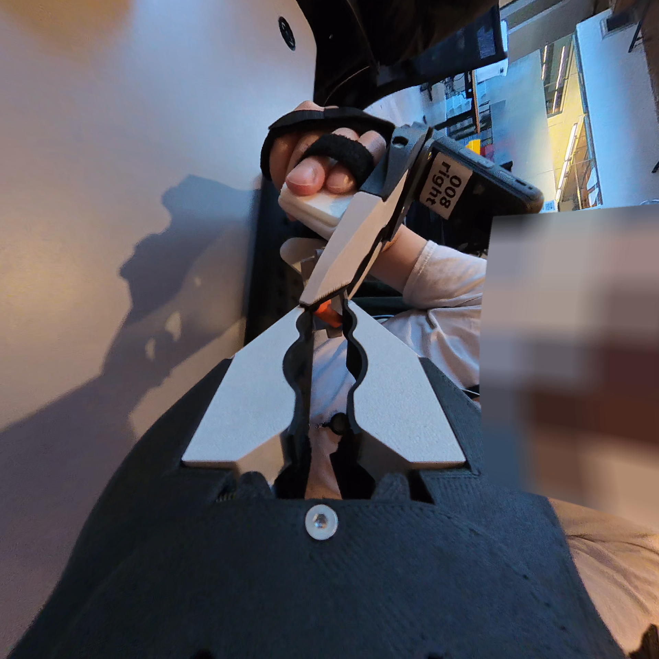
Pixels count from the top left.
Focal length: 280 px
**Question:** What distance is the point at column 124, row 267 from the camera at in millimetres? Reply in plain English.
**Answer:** From the lens, the point at column 124, row 267 is about 199 millimetres away.

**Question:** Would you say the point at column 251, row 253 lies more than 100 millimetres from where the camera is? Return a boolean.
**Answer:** True

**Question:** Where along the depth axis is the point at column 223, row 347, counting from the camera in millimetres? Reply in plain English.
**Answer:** The camera depth at the point at column 223, row 347 is 264 millimetres.

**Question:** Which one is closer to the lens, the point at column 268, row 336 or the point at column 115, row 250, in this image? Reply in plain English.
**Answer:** Of the point at column 268, row 336 and the point at column 115, row 250, the one in front from the camera's view is the point at column 268, row 336.

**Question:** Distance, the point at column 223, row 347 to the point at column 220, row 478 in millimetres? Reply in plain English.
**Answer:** The vector from the point at column 223, row 347 to the point at column 220, row 478 has a length of 217 millimetres.

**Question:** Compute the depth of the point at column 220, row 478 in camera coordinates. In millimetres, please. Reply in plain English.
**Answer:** In this image, the depth of the point at column 220, row 478 is roughly 61 millimetres.

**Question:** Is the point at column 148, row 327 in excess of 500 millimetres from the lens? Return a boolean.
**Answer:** False

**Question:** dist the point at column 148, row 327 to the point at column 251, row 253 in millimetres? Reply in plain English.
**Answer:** A string stretched from the point at column 148, row 327 to the point at column 251, row 253 would measure 133 millimetres.

